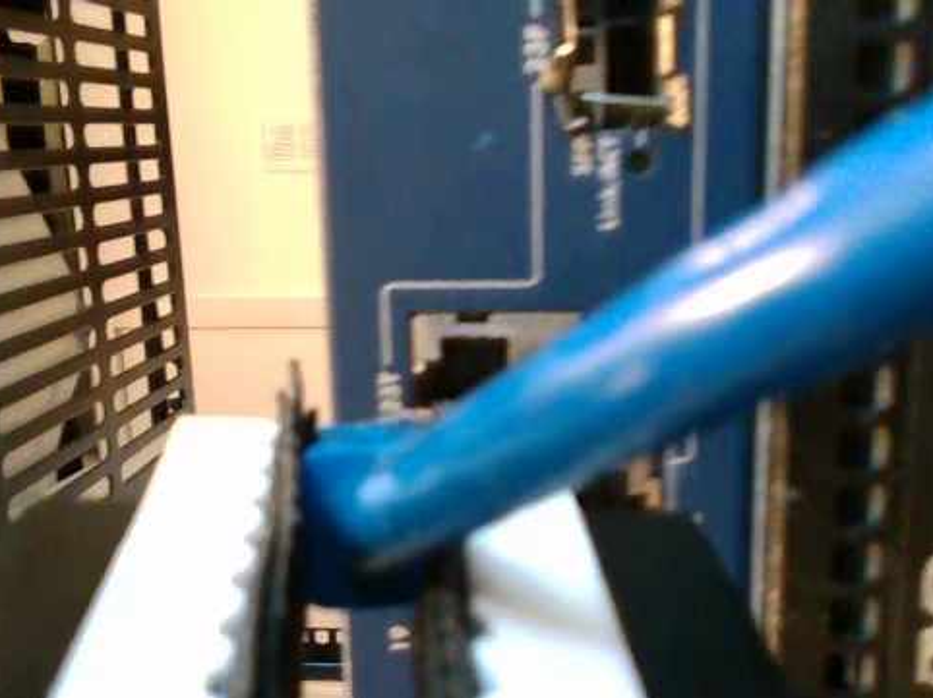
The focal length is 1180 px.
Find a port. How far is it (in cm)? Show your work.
Location: (608, 76)
Endpoints: (550, 67), (676, 64)
Size in pixels = sqrt((676 - 550)^2 + (67 - 64)^2) = 126 px
Actual size ≈ 1.2 cm
Distance = focal length * actual size / size in pixels = 1180 * 1.2 / 126 = 11.2 cm
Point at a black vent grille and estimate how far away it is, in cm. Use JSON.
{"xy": [55, 78], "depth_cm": 40.9}
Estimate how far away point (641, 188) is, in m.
0.12
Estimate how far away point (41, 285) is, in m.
0.40
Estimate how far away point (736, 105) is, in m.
0.12
